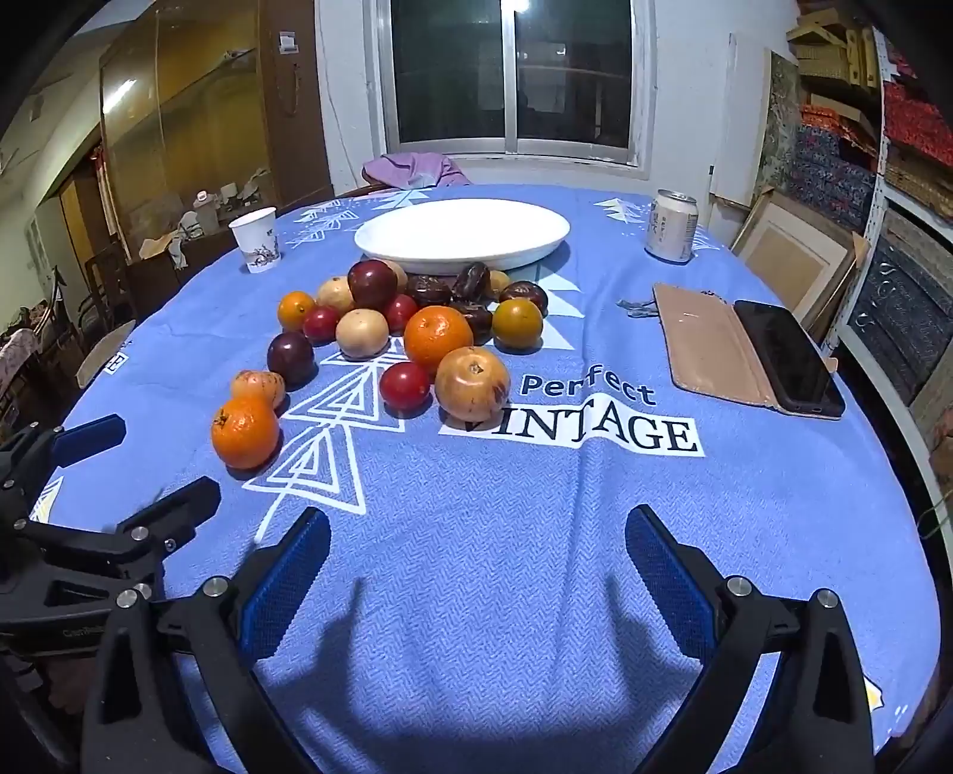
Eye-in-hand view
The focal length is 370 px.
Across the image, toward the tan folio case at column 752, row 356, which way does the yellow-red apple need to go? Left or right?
right
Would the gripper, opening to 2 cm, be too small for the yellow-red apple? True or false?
true
